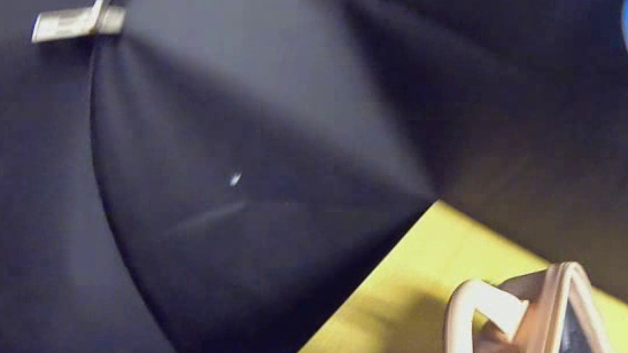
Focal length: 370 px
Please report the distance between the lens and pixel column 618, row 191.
It's roughly 30.8 cm from the lens.
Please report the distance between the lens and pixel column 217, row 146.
It's roughly 46.4 cm from the lens.
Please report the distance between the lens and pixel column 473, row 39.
It's roughly 32.2 cm from the lens.
